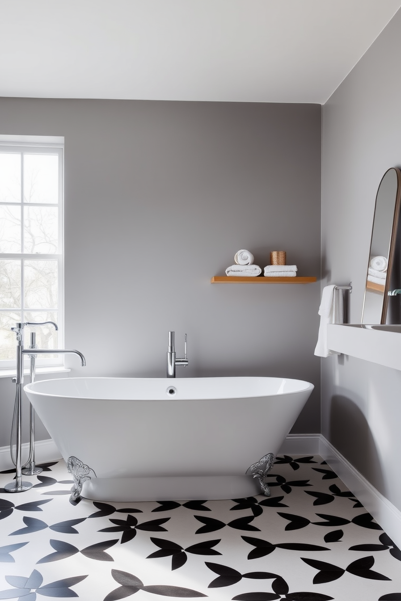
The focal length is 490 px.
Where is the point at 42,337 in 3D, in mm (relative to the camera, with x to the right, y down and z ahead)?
(-1249, 290, 3852)

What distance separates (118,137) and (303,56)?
4.83 ft

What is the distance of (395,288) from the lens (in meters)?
2.58

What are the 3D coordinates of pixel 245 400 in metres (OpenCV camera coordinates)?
(0.25, 0.55, 2.69)

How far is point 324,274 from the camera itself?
12.5 ft

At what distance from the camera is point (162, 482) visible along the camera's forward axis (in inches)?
114

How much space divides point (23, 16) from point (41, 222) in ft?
5.15

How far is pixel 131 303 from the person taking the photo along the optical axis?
3.77 m

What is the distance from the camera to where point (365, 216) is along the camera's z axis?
2.98 metres

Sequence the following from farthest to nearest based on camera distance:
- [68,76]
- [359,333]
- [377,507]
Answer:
1. [68,76]
2. [377,507]
3. [359,333]

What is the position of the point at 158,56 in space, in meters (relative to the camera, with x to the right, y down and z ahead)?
(-0.26, -1.51, 3.06)

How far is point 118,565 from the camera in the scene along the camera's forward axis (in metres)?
2.20

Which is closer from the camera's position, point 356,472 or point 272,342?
point 356,472

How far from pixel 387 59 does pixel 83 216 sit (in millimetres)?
2294

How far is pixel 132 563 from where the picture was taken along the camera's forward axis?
2218mm

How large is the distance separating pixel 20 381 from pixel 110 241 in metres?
1.23

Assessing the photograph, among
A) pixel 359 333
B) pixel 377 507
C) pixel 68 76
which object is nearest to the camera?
pixel 359 333

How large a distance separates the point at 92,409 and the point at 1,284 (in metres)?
1.65

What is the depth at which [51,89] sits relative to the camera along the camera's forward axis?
11.7 feet

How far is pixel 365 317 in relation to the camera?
109 inches

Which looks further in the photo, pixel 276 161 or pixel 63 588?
pixel 276 161

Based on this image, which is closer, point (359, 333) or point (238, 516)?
point (359, 333)

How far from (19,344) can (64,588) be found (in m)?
1.72
